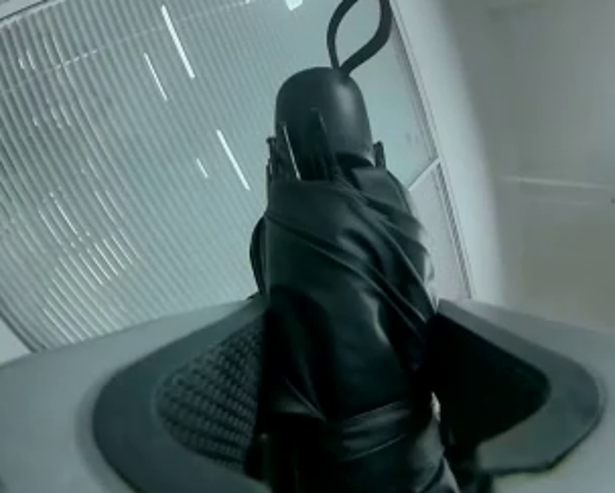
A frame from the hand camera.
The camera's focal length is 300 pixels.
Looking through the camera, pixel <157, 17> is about 60.5 cm away.
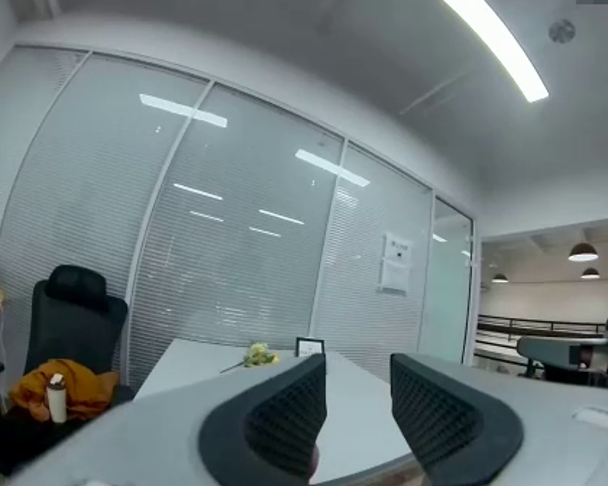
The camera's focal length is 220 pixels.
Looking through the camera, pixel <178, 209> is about 124.9 cm away.
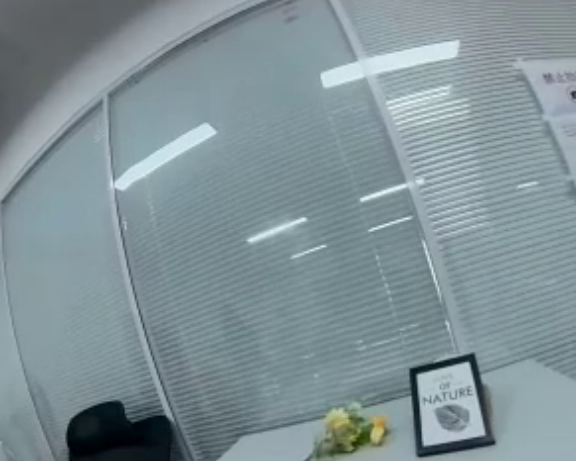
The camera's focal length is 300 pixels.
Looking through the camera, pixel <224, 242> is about 106.7 cm away.
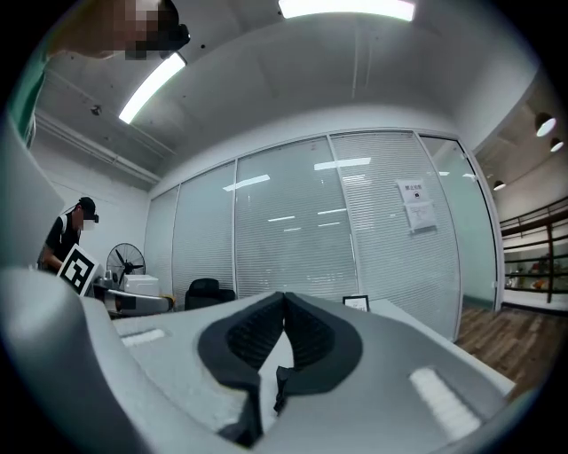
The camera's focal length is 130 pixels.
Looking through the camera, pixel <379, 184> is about 104.3 cm away.
